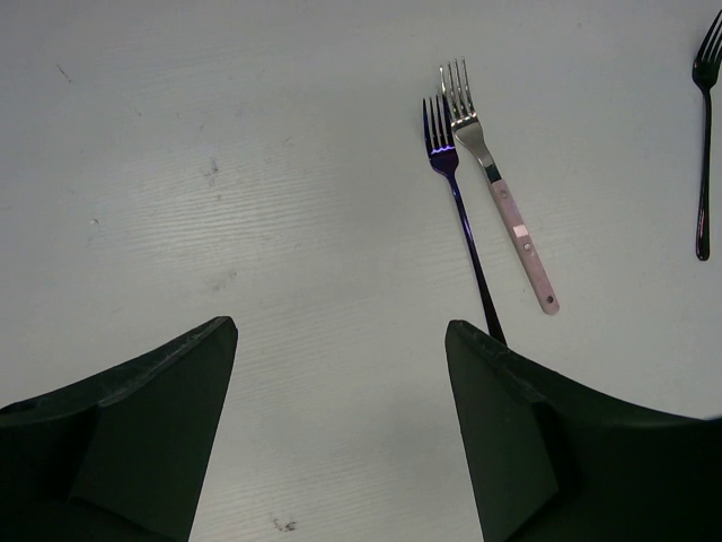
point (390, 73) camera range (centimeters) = 35.3
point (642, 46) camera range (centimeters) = 37.8
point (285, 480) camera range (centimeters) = 32.6
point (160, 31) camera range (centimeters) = 33.7
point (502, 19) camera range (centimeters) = 36.6
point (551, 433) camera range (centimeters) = 7.1
